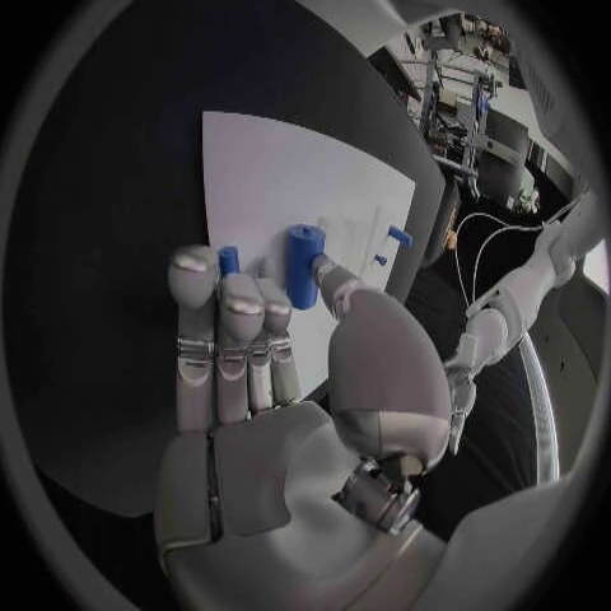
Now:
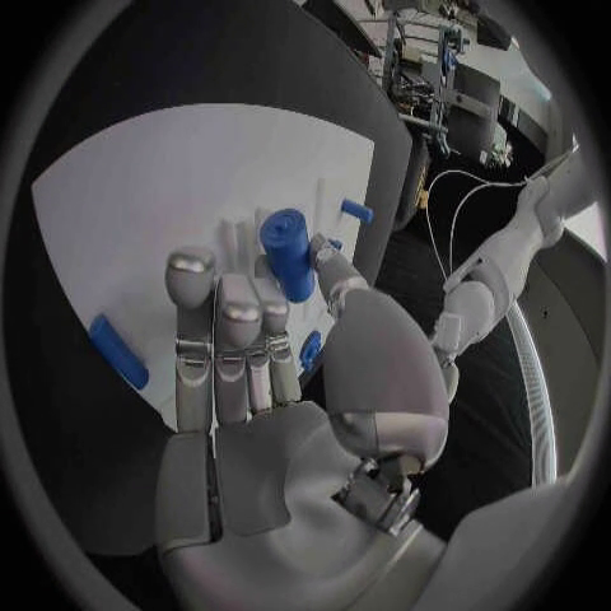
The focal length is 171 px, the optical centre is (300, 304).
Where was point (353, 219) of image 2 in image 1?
[394, 241]
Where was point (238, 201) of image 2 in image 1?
[328, 205]
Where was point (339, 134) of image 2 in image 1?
[391, 172]
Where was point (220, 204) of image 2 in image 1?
[318, 203]
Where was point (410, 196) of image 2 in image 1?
[440, 234]
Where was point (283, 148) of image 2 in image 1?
[357, 176]
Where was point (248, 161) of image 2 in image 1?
[338, 179]
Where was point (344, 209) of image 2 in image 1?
[389, 232]
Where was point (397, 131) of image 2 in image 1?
[431, 170]
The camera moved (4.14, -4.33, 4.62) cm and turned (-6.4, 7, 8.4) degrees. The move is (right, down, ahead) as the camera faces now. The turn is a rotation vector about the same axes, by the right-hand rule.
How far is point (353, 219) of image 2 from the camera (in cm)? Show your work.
Same point in image 1: (394, 241)
Lens distortion: too large to triangulate
Estimated depth ≈ 27.0 cm
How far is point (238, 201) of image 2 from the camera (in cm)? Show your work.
Same point in image 1: (328, 205)
Lens distortion: too large to triangulate
Estimated depth ≈ 11.3 cm
